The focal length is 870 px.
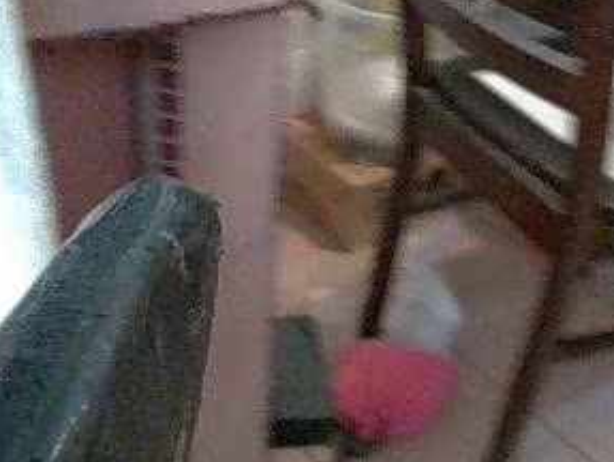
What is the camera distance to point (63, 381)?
6.5 centimetres

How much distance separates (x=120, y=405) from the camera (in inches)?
2.67

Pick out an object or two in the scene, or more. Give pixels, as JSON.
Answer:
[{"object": "wooden chair", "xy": [516, 11]}]

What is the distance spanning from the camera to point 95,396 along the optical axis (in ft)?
0.211

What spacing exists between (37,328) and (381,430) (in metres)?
1.036

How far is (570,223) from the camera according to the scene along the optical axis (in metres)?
0.805

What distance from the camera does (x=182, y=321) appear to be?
0.087 m

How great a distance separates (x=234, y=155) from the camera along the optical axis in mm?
676

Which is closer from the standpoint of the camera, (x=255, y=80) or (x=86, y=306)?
(x=86, y=306)

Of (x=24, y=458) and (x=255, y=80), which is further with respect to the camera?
(x=255, y=80)

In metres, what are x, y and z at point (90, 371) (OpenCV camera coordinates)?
(-0.016, 0.010, 0.066)

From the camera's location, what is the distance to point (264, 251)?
2.486 feet

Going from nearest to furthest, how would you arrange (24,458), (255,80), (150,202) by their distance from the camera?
(24,458)
(150,202)
(255,80)

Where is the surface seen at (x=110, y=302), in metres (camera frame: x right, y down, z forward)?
(-0.016, 0.006, 0.072)

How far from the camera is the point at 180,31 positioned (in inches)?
22.78

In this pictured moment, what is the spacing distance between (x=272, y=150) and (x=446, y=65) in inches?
14.32

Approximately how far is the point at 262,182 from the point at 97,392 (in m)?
0.650
